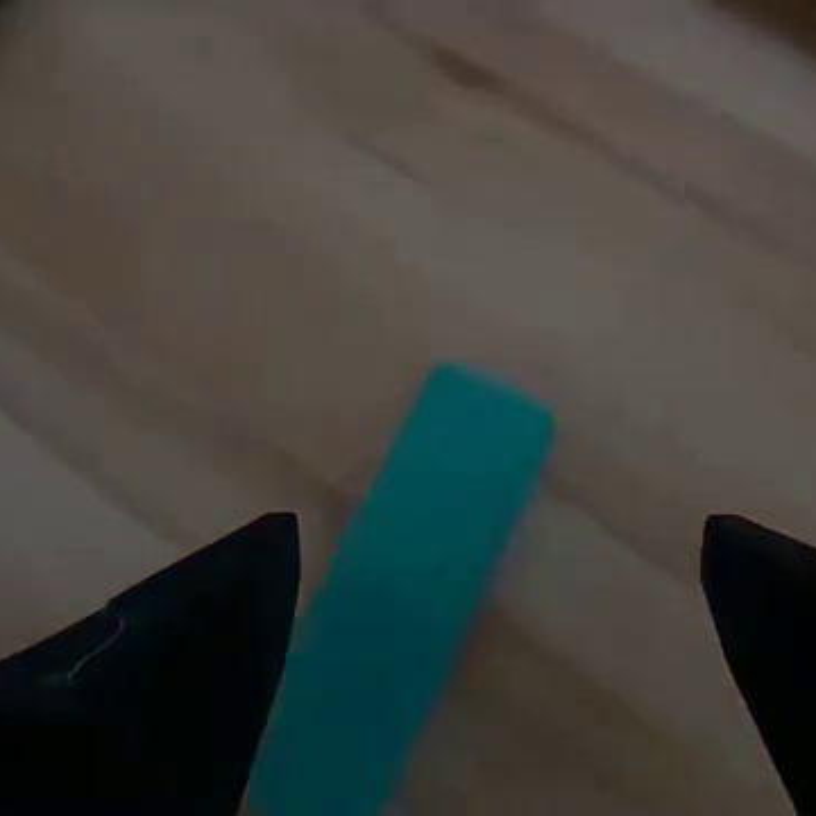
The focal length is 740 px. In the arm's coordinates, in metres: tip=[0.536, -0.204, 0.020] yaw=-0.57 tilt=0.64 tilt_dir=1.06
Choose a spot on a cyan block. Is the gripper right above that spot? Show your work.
Cyan block: pixel (397, 597)
Where the gripper would land: (501, 549)
Offset right in the picture ~ -0.018 m
Offset up in the picture ~ -0.008 m
Picture right, in the arm's axes = (cos(yaw), sin(yaw)) = (cos(-0.57), sin(-0.57)) = (0.842, -0.540)
Picture up, in the arm's axes = (-sin(yaw), cos(yaw)) = (0.540, 0.842)
Move = offset right * picture right + offset up * picture up = -0.018 * (0.842, -0.540) + (-0.008) * (0.540, 0.842) = (-0.019, 0.003) m
Target = tip + move = (0.536, -0.204) + (-0.019, 0.003) = (0.517, -0.201) m
Distance to move = sqrt((-0.019)**2 + 0.003**2) = 0.019 m
Lined up (within 0.02 m)? 0.019 < 0.02, so yes
